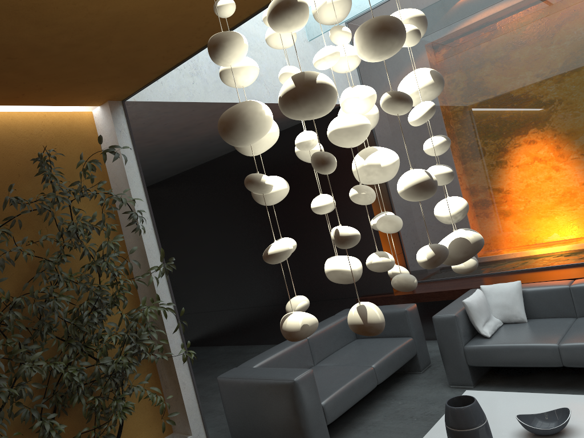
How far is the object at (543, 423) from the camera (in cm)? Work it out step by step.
Edges: (517, 419), (570, 411)
Actual span ≈ 33.0 cm
Apparent span = √((570 - 517)² + (419 - 411)²) = 54 px
Focal length ≈ 510 px
Depth = focal length · actual span / apparent span = 510 · 33.0 / 54 = 311.7 cm
